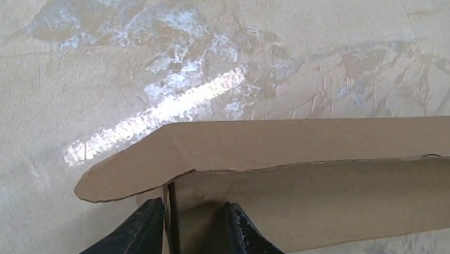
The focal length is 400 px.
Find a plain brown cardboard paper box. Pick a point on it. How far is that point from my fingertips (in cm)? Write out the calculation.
Where the fingertips would meet: pixel (192, 211), depth ≈ 14.8 cm
Plain brown cardboard paper box: pixel (316, 183), depth ≈ 15.8 cm
Ahead = object depth - fingertip depth = 15.8 - 14.8 = 1.0 cm
Right of the fingertips ≈ 4.8 cm
Down from the fingertips ≈ -0.9 cm
Total distance = sqrt(ahead^2 + right^2 + down^2) = sqrt(1.0^2 + 4.8^2 + (-0.9)^2) = 5.0 cm
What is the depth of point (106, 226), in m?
0.22
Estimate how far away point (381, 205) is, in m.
0.16
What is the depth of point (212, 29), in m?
0.26
